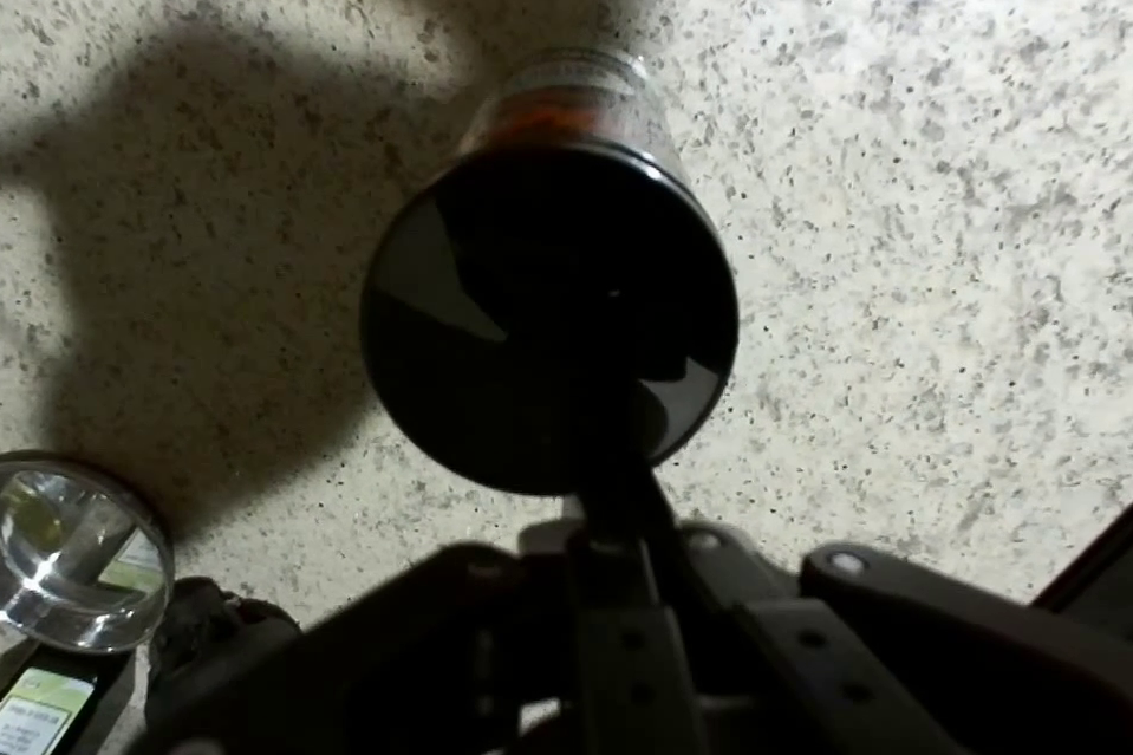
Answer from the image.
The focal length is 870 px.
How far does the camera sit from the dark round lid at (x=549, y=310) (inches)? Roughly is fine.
7 in.
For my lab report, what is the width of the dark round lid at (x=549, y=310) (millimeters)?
75 mm.
